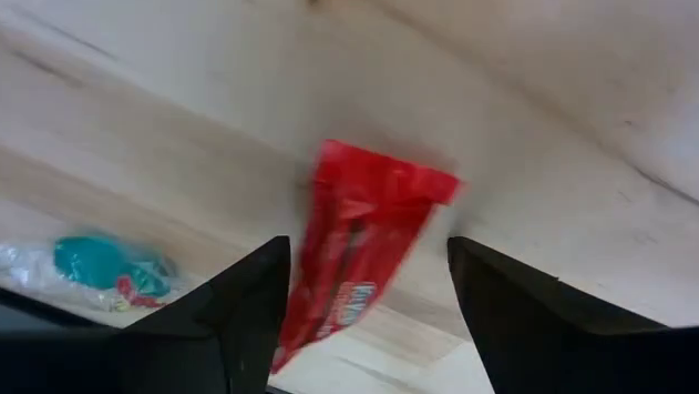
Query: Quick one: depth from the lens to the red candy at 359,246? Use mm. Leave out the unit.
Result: 104
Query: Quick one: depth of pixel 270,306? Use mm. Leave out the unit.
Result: 83
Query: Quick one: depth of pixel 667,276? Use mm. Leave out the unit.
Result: 107
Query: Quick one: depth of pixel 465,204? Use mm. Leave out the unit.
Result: 103
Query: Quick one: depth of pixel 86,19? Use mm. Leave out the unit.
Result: 87
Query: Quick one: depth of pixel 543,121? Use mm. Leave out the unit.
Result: 84
